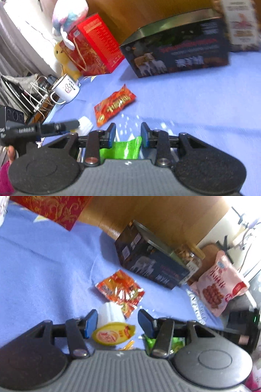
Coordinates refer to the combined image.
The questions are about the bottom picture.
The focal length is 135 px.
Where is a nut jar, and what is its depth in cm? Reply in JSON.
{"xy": [189, 254], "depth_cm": 40.3}
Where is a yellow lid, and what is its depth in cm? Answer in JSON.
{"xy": [111, 325], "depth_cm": 12.2}
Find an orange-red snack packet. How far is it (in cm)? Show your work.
Position in the image: (120, 290)
Edges: (108, 277), (136, 306)
Span in pixels = √((136 − 108)² + (306 − 277)²) = 40 px
Real span ≈ 7.0 cm
Depth = focal length × real span ÷ span in pixels = 135 × 7.0 ÷ 40 = 23.6 cm
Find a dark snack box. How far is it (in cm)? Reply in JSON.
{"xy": [151, 263], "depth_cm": 30.9}
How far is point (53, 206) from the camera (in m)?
0.229
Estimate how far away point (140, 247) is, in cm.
27.5
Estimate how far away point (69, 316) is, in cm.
14.5
